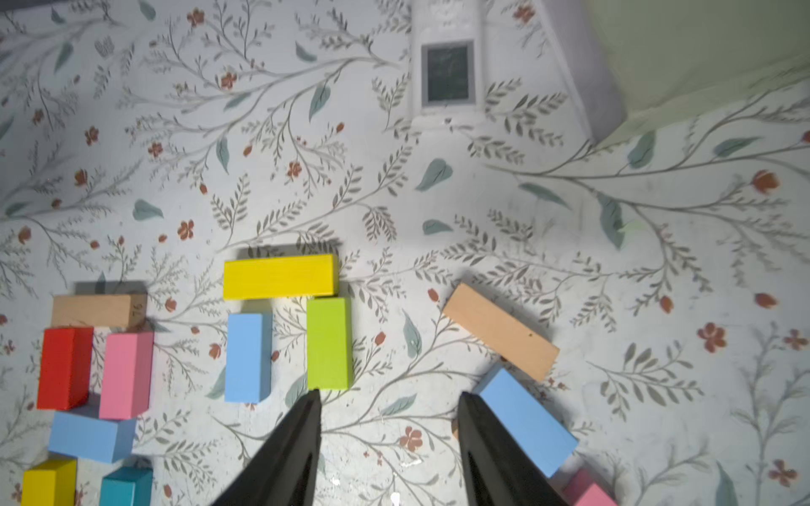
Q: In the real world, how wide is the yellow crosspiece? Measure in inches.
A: 1.1 inches.
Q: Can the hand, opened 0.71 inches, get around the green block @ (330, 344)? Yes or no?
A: No.
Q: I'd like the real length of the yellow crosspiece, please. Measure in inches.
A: 3.6 inches.
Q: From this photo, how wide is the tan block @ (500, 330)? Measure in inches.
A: 1.0 inches.
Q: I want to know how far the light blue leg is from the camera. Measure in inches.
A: 8.4 inches.
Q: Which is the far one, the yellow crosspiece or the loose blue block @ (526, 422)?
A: The yellow crosspiece.
